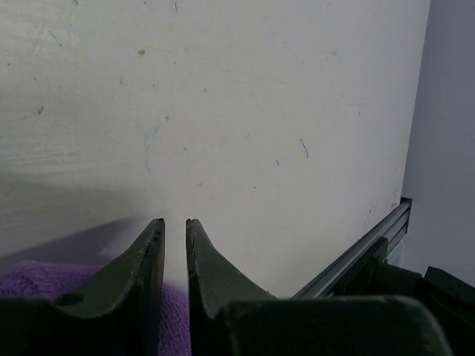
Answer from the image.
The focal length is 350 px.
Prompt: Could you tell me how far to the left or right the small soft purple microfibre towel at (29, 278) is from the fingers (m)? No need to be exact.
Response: left: 0.05m

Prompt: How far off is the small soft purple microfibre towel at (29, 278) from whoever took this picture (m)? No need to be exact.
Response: ~0.12m

